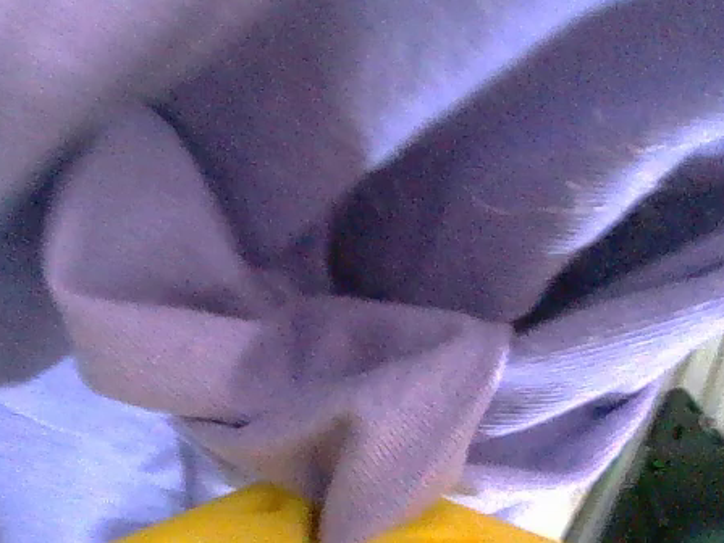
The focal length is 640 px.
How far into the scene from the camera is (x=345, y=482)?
71 millimetres

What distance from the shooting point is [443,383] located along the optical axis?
7.2cm

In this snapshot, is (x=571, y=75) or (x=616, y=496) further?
(x=616, y=496)

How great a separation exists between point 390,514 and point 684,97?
54mm

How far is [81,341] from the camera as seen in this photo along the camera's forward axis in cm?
7.6

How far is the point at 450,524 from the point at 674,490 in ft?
1.351

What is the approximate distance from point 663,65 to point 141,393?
2.73 inches

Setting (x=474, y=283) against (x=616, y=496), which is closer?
(x=474, y=283)

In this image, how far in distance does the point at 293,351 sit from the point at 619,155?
4.5cm

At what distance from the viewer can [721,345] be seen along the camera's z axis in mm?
590

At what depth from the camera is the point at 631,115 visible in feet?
0.219

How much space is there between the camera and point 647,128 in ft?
0.217

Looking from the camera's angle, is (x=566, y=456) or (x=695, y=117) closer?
(x=695, y=117)

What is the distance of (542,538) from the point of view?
72 mm

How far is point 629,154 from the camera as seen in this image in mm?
68

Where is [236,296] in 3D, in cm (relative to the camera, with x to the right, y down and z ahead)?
(-1.7, 0.3, 8.6)

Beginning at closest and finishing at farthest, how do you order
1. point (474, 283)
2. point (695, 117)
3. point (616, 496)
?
1. point (695, 117)
2. point (474, 283)
3. point (616, 496)

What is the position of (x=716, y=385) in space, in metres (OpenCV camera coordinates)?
(0.299, 0.096, 0.558)

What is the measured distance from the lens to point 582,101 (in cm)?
6.9

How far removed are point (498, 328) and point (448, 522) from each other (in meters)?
0.023

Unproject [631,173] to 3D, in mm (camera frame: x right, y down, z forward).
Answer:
(28, -10, 69)

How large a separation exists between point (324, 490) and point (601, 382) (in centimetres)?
3.8

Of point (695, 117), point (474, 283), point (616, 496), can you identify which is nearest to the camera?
point (695, 117)
